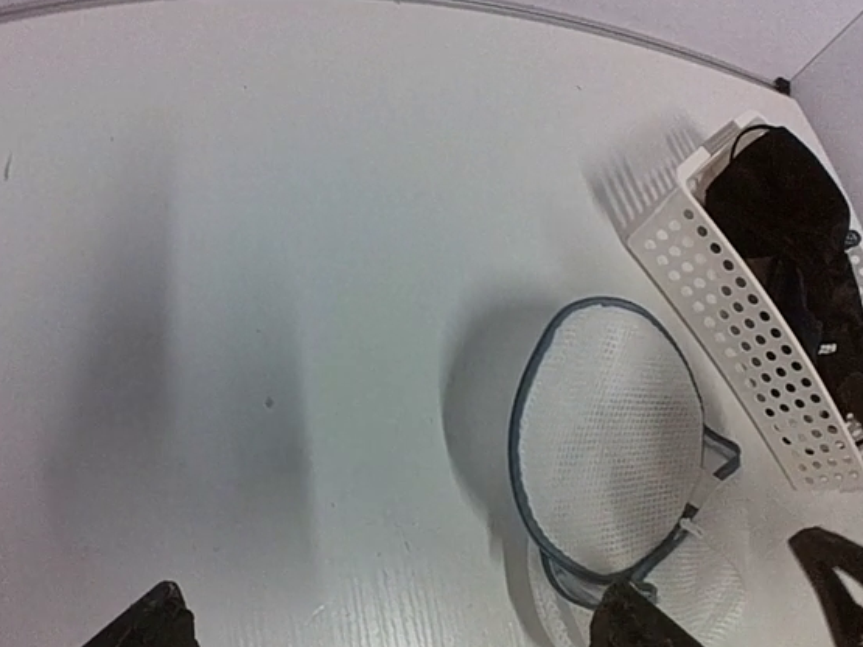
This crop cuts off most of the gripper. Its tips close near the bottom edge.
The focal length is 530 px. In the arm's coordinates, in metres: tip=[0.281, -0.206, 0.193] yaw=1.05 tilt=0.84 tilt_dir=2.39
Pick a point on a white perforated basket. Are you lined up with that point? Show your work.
White perforated basket: at (739, 346)
Going straight down, the gripper lands at: (309, 569)
Offset right in the image ≈ 0.297 m
Offset up in the image ≈ 0.137 m
Image right, in the arm's axes = (cos(yaw), sin(yaw)) = (cos(1.05), sin(1.05)) = (0.498, 0.867)
Image up, in the arm's axes = (-sin(yaw), cos(yaw)) = (-0.867, 0.498)
Move = offset right × image right + offset up × image up = 0.297 × (0.498, 0.867) + 0.137 × (-0.867, 0.498) = (0.029, 0.326) m
New position = tip + move = (0.281, -0.206) + (0.029, 0.326) = (0.310, 0.120) m
Length of the move = √(0.029² + 0.326²) = 0.327 m
Lined up (within 0.02 m)? 0.327 ≥ 0.02, so no
